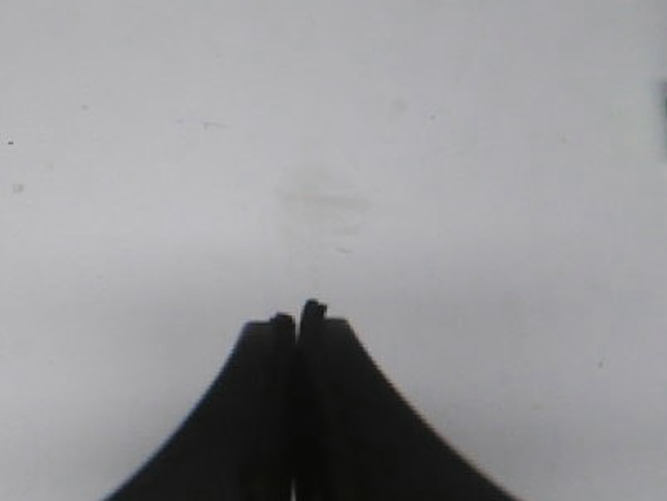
Query: Tell me how far into the scene the spot at x=331, y=40 sits, measured from the camera. A rough figure will do.
Result: The spot at x=331, y=40 sits about 35 cm away.
Query: Tell me how far into the scene the spot at x=219, y=108 sits, measured from the camera. A rough figure will do.
Result: The spot at x=219, y=108 sits about 34 cm away.
Query: Tell me how far into the scene the spot at x=596, y=199 sits, measured from the camera. A rough figure will do.
Result: The spot at x=596, y=199 sits about 36 cm away.
Query: Tell me how far into the scene the spot at x=535, y=32 sits, measured from the camera. A rough figure will do.
Result: The spot at x=535, y=32 sits about 37 cm away.
Query: Tell me how far into the scene the spot at x=243, y=208 sits, measured from the camera. A rough figure will do.
Result: The spot at x=243, y=208 sits about 34 cm away.
Query: Tell me how far into the scene the spot at x=151, y=88 sits, measured from the camera. A rough figure will do.
Result: The spot at x=151, y=88 sits about 34 cm away.
Query: What's the distance from my viewpoint to the spot at x=339, y=0? A rough figure will do.
Result: Roughly 36 cm from the viewpoint.
Query: What's the spatial distance between the spot at x=243, y=208 and the spot at x=596, y=199? A rough figure will do.
Result: Just about 15 cm.
